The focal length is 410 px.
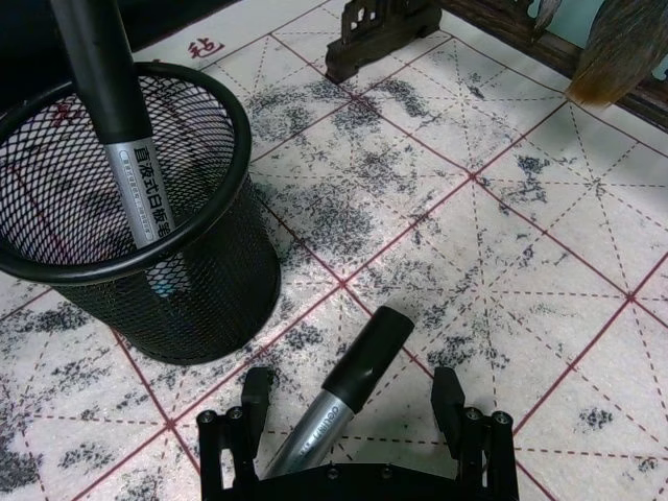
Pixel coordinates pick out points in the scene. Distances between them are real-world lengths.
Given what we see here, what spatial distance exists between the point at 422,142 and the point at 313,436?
0.587 feet

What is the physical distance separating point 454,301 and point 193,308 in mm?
122

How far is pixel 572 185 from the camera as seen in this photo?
233 mm

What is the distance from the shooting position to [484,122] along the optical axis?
259mm

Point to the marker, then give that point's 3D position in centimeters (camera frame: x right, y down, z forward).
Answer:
(350,376), at (0.8, 5.1, 16.8)

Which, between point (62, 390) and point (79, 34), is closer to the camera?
point (79, 34)

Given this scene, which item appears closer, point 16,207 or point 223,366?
point 16,207

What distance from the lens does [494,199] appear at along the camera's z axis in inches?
9.02

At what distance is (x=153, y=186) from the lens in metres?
0.14

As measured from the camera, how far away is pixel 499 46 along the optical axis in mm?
297

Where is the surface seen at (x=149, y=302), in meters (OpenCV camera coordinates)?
(-0.058, 0.016, 0.131)

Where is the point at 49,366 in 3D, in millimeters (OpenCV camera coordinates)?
(-131, 54, 189)

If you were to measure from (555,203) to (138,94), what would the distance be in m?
0.21

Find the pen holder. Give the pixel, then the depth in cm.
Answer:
(197, 303), 14.4 cm

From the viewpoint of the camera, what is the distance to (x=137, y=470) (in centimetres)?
16.7

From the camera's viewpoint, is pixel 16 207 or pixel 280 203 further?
pixel 280 203

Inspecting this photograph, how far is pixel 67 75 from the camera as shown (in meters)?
0.30

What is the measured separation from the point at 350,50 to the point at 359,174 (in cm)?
9.3

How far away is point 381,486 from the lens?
101 millimetres
